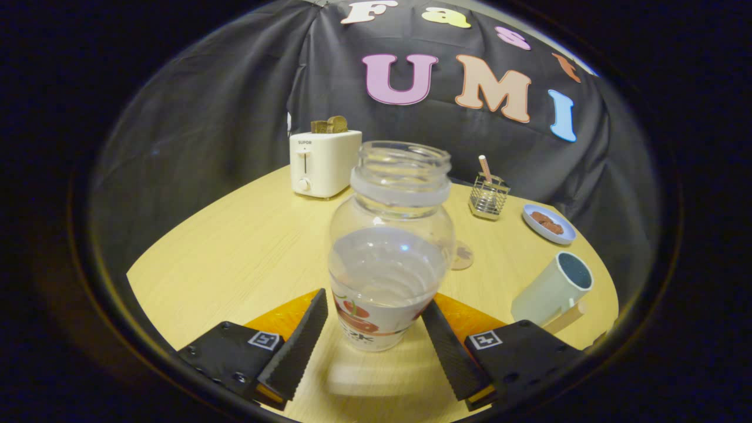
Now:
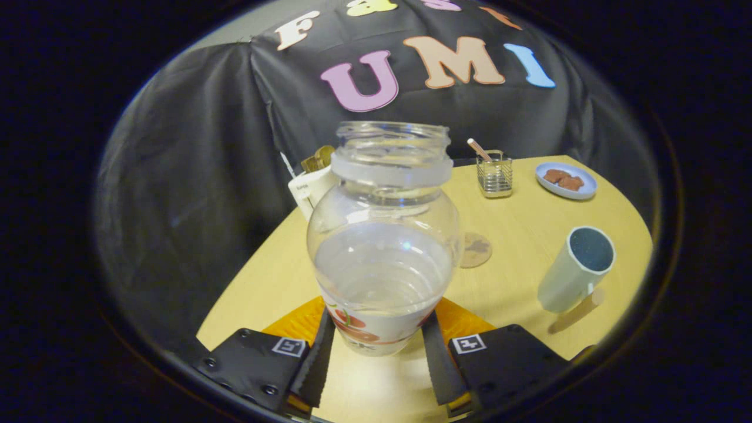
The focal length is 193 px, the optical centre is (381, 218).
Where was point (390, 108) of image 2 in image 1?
[410, 109]
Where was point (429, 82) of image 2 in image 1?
[458, 98]
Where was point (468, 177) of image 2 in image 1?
[460, 193]
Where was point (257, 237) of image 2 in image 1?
[227, 189]
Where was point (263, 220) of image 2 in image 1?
[240, 174]
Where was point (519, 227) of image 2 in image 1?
[498, 247]
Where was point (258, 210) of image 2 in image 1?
[240, 162]
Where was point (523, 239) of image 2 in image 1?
[501, 258]
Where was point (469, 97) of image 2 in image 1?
[487, 124]
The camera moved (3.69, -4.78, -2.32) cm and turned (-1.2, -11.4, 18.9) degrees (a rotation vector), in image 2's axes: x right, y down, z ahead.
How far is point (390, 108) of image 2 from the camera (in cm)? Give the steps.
Match in image 1: (410, 109)
Lens distortion: too large to triangulate
Estimated depth ~ 61.9 cm
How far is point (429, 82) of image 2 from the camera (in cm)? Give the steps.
Match in image 1: (458, 98)
Lens distortion: too large to triangulate
Estimated depth ~ 51.9 cm
